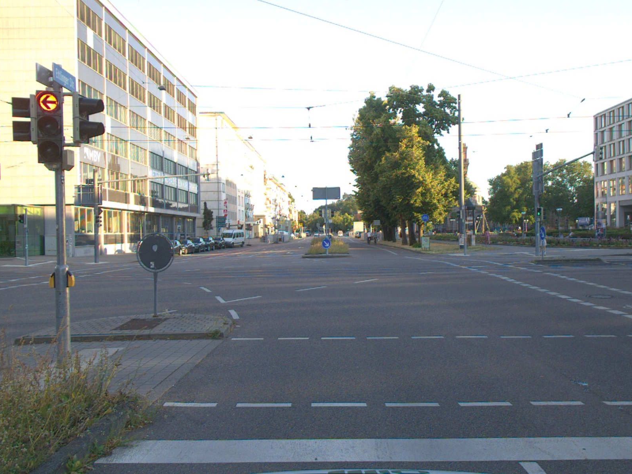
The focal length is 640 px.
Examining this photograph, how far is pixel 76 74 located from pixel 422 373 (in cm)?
533

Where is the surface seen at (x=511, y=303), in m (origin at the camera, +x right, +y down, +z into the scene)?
(4.38, 1.42, 14.12)

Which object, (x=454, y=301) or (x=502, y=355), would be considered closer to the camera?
(x=502, y=355)

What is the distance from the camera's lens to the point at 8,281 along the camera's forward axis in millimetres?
24778

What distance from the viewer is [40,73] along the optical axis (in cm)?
758

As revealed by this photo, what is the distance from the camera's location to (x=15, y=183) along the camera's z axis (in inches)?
2103

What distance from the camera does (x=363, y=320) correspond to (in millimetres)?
11763

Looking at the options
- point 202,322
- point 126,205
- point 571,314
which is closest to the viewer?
point 202,322

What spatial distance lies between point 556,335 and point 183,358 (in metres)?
5.75

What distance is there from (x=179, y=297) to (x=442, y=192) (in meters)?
45.5

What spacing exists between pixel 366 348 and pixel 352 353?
1.10ft

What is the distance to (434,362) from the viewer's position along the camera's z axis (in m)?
7.88

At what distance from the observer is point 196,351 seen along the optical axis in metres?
8.73

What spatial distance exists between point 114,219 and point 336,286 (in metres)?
50.2

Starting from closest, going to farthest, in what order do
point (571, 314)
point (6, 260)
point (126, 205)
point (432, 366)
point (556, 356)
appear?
point (432, 366) < point (556, 356) < point (571, 314) < point (6, 260) < point (126, 205)

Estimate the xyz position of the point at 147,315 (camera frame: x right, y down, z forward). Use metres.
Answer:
(-3.24, 1.43, 12.45)

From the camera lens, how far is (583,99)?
69.2ft

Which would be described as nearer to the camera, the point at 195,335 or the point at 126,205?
the point at 195,335

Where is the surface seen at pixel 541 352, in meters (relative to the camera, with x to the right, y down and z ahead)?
(3.04, 1.49, 8.49)

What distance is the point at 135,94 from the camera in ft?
230

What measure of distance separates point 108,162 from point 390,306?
52.0 meters

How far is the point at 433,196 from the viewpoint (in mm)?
57978

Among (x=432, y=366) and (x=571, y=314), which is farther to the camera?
(x=571, y=314)
